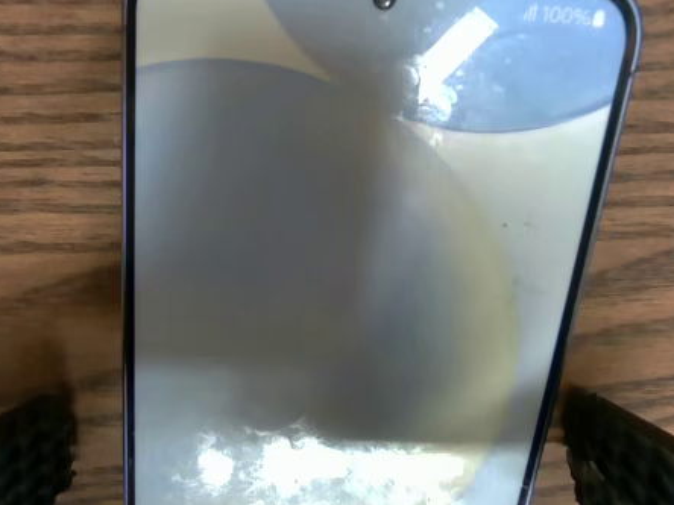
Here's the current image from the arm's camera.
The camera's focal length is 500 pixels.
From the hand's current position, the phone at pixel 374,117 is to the right.
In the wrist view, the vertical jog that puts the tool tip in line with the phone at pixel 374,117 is 5.7 centimetres up.
